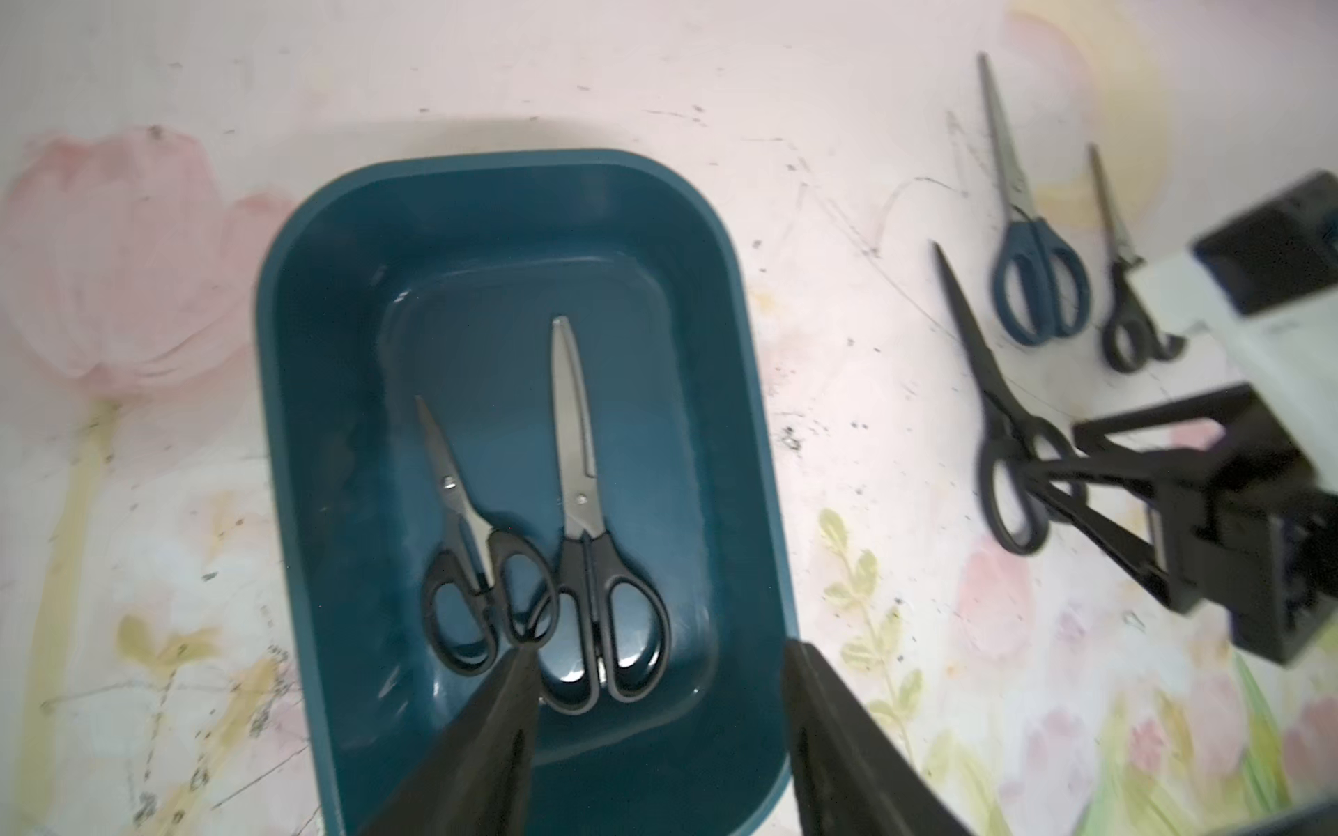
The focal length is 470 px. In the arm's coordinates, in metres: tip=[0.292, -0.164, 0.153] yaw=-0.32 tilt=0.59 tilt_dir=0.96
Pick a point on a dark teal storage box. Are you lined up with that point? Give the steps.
Dark teal storage box: pixel (732, 362)
Where the gripper would land: (610, 549)
Error right in the image ≈ 0.044 m
Error up in the image ≈ 0.076 m
Image right, in the arm's axes = (cos(yaw), sin(yaw)) = (cos(-0.32), sin(-0.32)) = (0.949, -0.315)
Image up, in the arm's axes = (-sin(yaw), cos(yaw)) = (0.315, 0.949)
Move = error right × image right + error up × image up = 0.044 × (0.949, -0.315) + 0.076 × (0.315, 0.949) = (0.066, 0.058) m
Goal = tip + move = (0.292, -0.164) + (0.066, 0.058) = (0.358, -0.106) m
Length of the move = √(0.066² + 0.058²) = 0.088 m
Lined up (within 0.02 m)? 0.088 ≥ 0.02, so no
